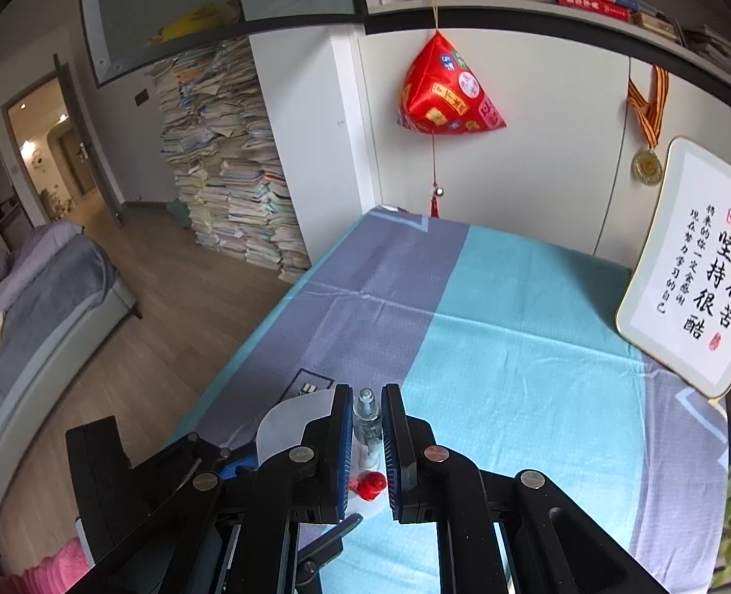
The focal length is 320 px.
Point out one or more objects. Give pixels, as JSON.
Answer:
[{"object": "framed calligraphy board", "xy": [700, 270]}]

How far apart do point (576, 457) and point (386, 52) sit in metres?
0.692

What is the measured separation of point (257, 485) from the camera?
59 mm

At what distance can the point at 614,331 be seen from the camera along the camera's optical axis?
0.895 ft

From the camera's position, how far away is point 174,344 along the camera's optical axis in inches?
42.11

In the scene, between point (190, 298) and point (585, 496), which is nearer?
point (585, 496)

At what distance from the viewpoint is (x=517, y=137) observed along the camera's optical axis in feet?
1.579

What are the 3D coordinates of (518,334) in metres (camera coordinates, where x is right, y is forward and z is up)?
(0.158, 0.296, -0.038)

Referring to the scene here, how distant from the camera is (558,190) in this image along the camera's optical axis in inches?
19.74

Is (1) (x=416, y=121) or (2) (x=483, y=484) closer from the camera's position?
(2) (x=483, y=484)

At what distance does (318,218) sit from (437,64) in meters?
0.522

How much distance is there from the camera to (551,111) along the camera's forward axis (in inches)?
16.19

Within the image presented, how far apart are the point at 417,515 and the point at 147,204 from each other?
3.310 m

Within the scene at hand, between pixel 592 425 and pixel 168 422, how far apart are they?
3.561 feet

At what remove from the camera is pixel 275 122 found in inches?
26.16

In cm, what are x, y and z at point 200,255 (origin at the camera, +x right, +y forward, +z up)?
(-87.8, 150.6, 23.1)

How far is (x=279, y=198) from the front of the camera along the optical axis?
39.46 inches
